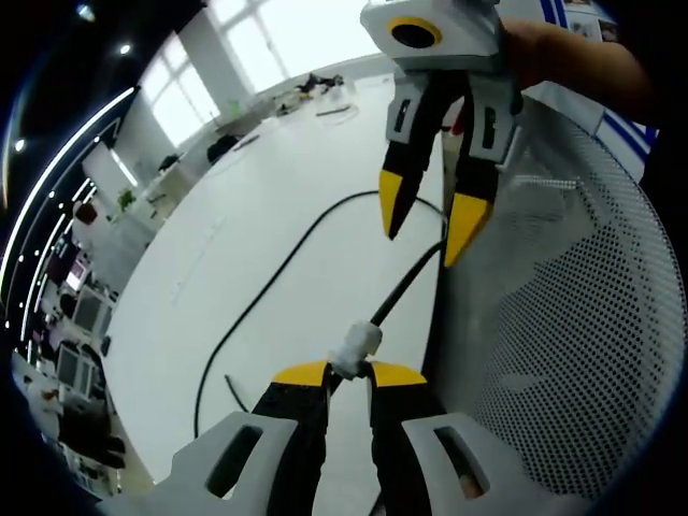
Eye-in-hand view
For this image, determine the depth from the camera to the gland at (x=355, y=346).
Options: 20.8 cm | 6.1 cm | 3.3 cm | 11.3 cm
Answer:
11.3 cm
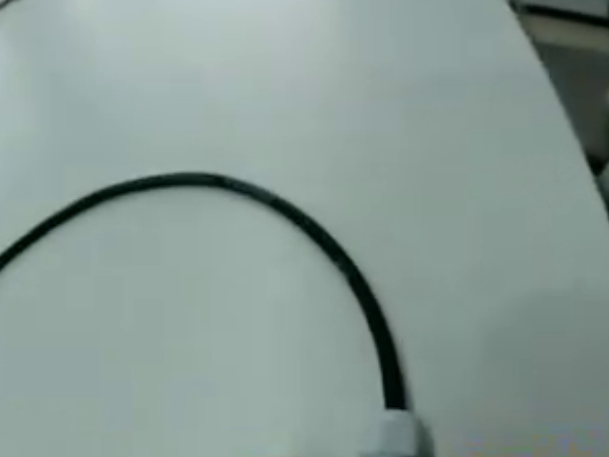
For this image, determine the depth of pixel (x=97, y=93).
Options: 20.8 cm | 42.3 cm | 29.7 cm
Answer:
29.7 cm
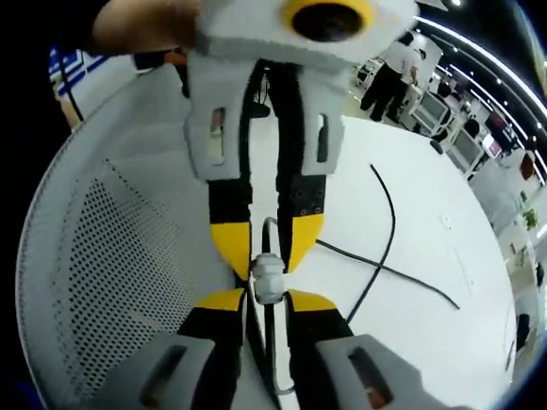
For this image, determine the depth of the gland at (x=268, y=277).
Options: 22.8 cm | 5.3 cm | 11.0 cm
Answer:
11.0 cm
